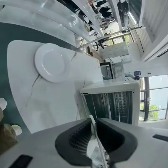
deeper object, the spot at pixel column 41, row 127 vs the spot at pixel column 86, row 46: The spot at pixel column 86, row 46
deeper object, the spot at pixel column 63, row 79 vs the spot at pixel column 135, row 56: The spot at pixel column 135, row 56
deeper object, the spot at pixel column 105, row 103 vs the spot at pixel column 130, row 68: The spot at pixel column 130, row 68
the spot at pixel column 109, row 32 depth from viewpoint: 3.97 meters
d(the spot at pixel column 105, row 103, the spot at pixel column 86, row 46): 2.93 meters
